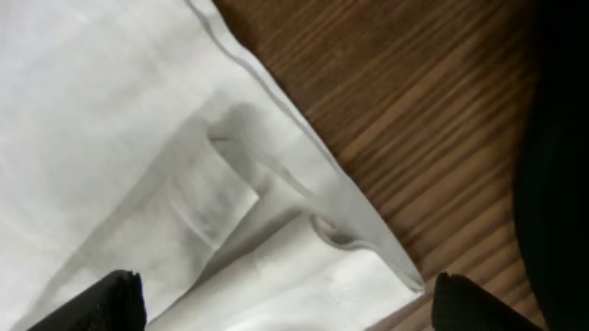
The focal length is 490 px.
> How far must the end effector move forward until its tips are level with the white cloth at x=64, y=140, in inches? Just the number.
3.8
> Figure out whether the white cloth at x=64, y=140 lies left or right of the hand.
left
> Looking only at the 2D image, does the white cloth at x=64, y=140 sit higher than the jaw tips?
yes
